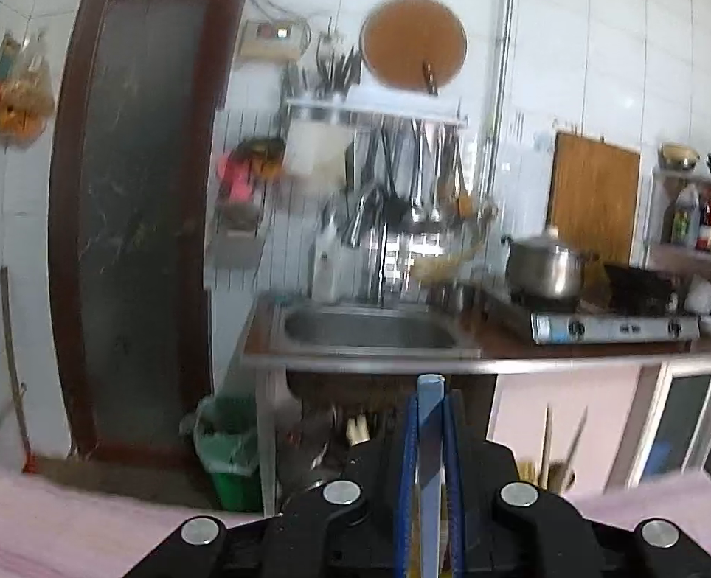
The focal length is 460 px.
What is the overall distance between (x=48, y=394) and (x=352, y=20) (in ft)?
5.963

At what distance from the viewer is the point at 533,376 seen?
3.617ft

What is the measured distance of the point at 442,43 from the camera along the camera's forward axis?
1405 millimetres

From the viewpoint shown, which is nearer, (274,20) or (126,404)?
(274,20)

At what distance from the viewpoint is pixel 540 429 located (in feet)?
3.834

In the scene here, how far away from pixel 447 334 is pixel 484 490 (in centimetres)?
117.5

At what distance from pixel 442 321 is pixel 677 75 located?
164.1 cm

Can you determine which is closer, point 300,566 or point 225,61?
point 300,566

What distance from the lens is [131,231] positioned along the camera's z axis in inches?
57.26

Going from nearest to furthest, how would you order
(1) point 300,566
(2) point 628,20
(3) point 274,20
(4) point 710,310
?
(1) point 300,566, (3) point 274,20, (2) point 628,20, (4) point 710,310

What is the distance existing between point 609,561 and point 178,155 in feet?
5.178

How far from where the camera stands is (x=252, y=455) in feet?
3.988

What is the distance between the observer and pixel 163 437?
1.631 metres

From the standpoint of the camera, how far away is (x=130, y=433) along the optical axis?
63.67 inches

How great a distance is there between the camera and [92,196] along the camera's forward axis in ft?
4.612

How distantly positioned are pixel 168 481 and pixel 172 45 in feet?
5.200

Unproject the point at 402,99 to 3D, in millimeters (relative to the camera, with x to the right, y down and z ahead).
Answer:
(140, -632, 1421)

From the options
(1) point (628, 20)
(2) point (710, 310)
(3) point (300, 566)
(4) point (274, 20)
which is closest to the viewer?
(3) point (300, 566)

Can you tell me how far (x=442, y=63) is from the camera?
4.664ft

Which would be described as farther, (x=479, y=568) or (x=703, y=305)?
(x=703, y=305)

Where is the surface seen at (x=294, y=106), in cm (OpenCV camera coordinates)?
(-20.3, -56.4, 133.7)

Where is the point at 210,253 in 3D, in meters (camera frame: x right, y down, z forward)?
(-0.493, -0.120, 1.486)

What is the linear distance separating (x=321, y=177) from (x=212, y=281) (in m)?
0.519
